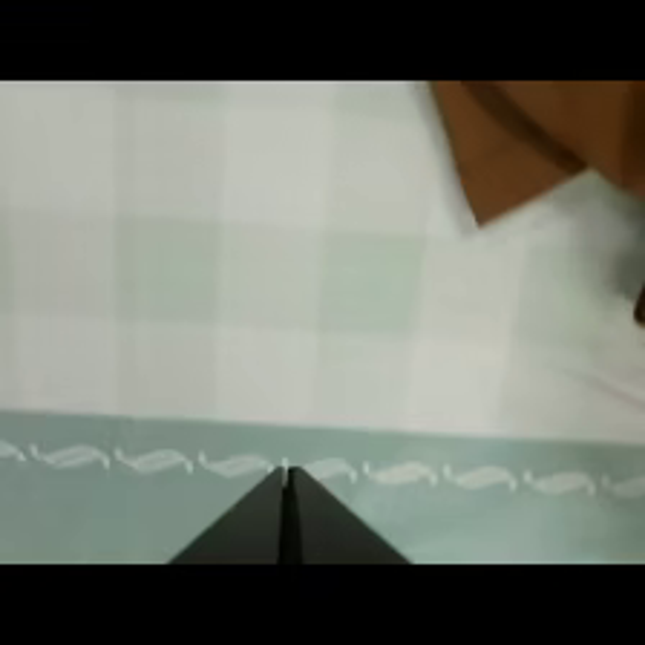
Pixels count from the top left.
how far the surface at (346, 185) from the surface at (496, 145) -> That's roughly 5.9 cm.
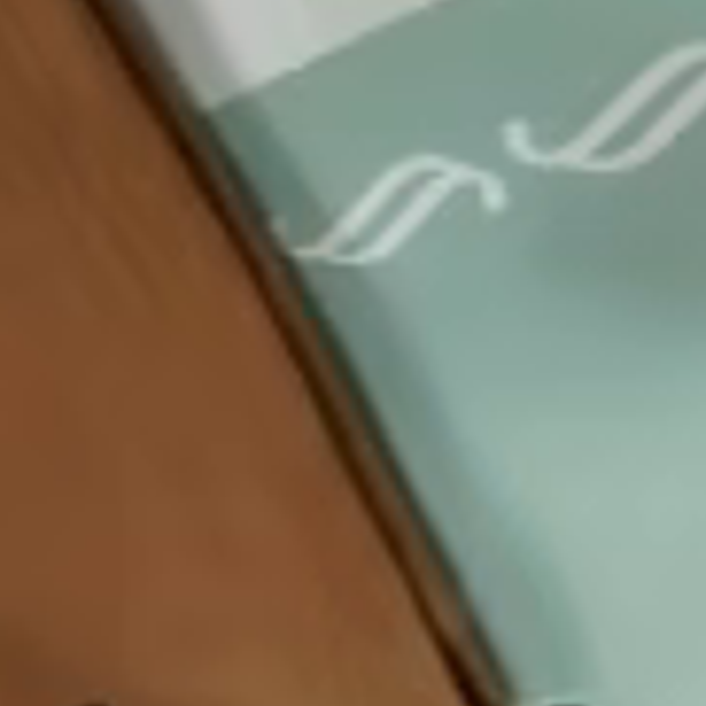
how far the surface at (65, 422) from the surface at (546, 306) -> That's roughly 7.9 cm.
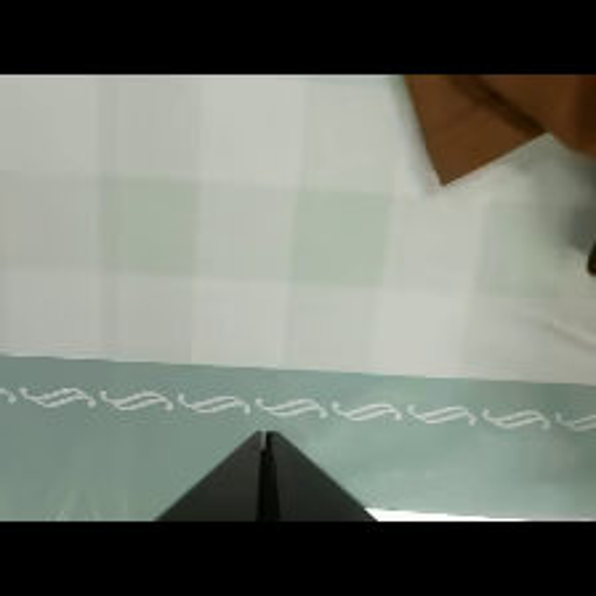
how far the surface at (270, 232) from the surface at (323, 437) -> That's roughly 10.6 cm.
